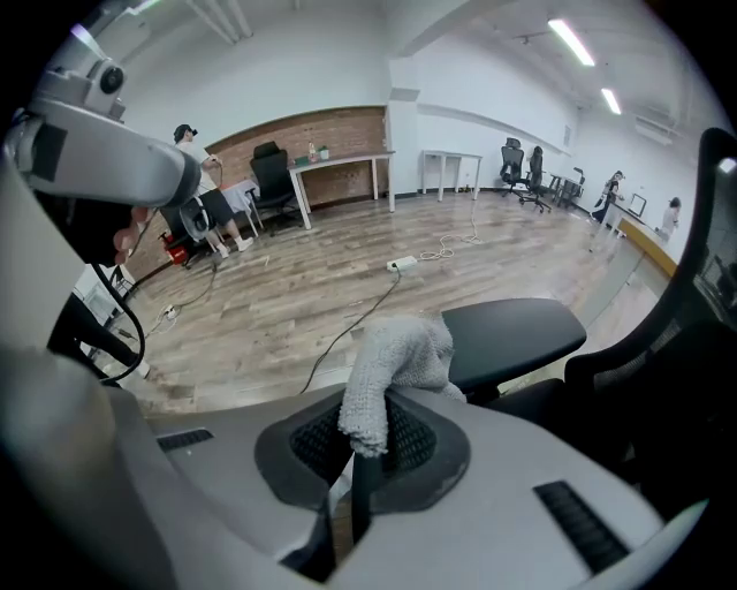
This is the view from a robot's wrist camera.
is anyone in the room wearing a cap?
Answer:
Yes, a black one.
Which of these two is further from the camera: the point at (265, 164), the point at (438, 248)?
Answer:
the point at (265, 164)
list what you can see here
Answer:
A grey cloth, gripper parts, a robot arm, office chairs, white tables, a power strip with cables, and a few people.
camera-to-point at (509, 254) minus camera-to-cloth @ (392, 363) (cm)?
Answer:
122 centimeters
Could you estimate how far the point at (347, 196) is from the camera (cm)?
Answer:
251 centimeters
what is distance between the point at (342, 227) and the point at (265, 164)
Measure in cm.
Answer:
141 centimeters
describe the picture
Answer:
A fisheye view over a gripper with a grey cloth at its opening, looking out on a wood-floored room with desks, black office chairs, cables on the floor and some people in the background.
